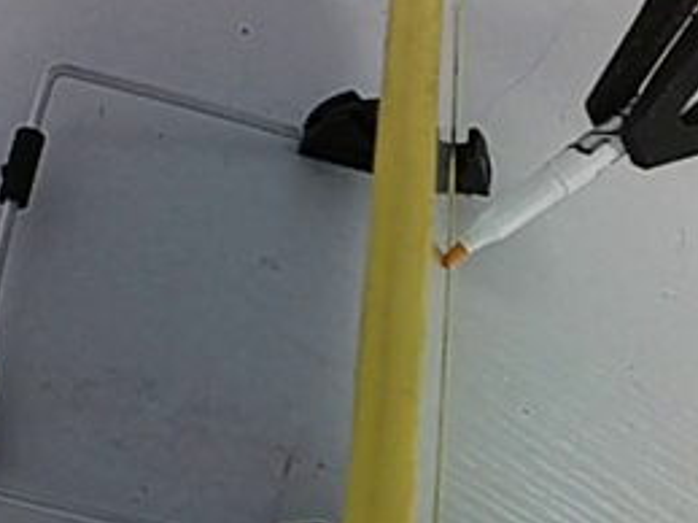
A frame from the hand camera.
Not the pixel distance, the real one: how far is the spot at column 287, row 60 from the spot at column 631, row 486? Approximately 0.213 meters
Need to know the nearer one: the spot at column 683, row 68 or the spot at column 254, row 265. The spot at column 683, row 68
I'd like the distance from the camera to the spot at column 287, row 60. Approximately 0.364 meters
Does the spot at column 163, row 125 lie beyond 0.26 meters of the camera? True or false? True
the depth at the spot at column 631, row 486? Approximately 0.322 meters
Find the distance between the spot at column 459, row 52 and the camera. Approximately 0.396 meters
